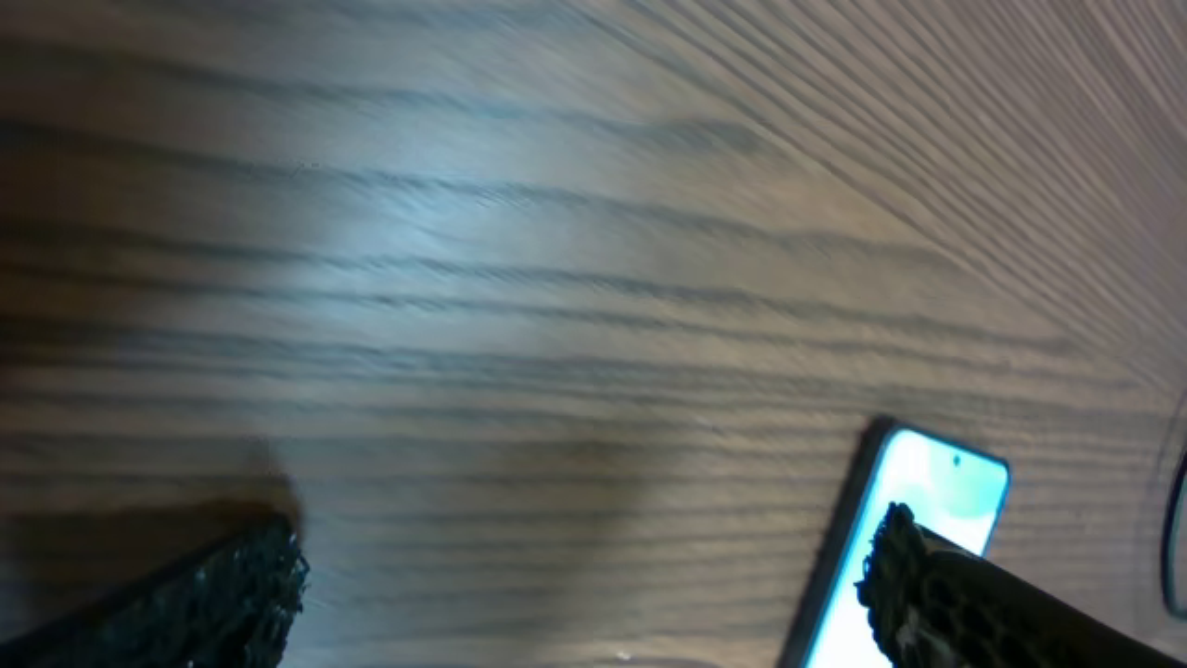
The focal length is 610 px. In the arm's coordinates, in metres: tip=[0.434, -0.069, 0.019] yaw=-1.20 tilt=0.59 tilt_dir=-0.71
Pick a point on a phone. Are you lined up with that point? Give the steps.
Phone: pixel (917, 470)
Spot straight below the gripper: (519, 484)
Offset right in the image ≈ 0.118 m
Offset up in the image ≈ -0.018 m (measured in the arm's xy plane; from this camera angle, the point appears above the landing spot)
Image right, in the arm's axes = (cos(yaw), sin(yaw)) = (cos(-1.20), sin(-1.20)) = (0.362, -0.932)
Image up, in the arm's axes = (-sin(yaw), cos(yaw)) = (0.932, 0.362)
Move = offset right × image right + offset up × image up = 0.118 × (0.362, -0.932) + (-0.018) × (0.932, 0.362) = (0.026, -0.116) m
Target = tip + move = (0.434, -0.069) + (0.026, -0.116) = (0.460, -0.185) m
Distance to move = √(0.026² + (-0.116)²) = 0.119 m
Lined up (within 0.02 m)? 0.119 ≥ 0.02, so no
